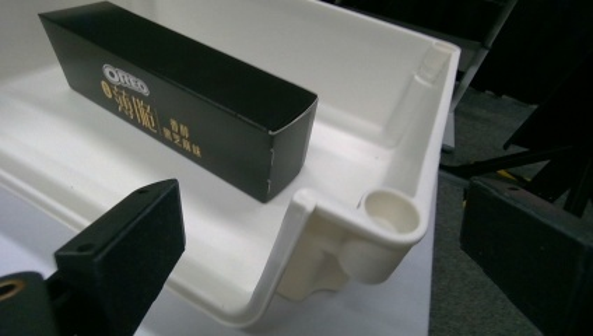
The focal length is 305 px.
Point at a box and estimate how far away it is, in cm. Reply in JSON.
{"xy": [173, 98], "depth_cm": 16.8}
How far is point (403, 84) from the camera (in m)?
0.24
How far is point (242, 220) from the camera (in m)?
0.17
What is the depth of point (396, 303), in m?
0.15
